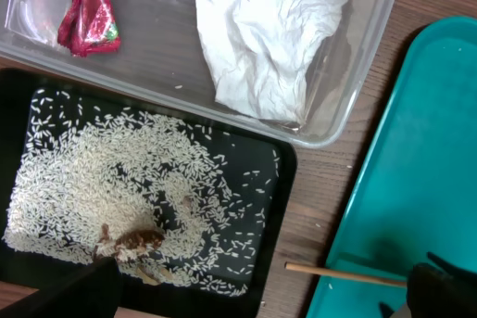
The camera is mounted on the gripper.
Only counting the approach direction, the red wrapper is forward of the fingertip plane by 215 mm.
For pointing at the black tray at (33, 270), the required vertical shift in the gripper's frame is down.
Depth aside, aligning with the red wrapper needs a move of 154 mm left and 63 mm up.
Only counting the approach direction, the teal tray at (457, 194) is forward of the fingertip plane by 195 mm.
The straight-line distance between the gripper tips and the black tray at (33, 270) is 323 mm.
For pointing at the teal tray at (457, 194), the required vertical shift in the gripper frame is down.
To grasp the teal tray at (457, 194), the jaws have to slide right.
